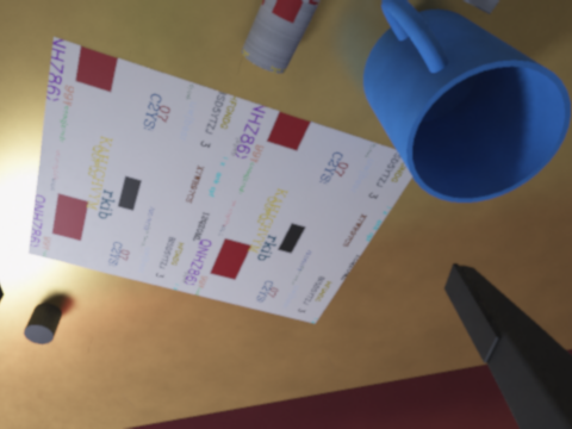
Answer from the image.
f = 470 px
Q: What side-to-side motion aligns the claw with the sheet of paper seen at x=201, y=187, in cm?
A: left: 1.9
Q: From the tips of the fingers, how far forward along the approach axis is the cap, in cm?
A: 24.0
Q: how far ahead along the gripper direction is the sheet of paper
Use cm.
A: 26.3
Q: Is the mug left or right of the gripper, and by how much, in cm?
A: right: 17.5
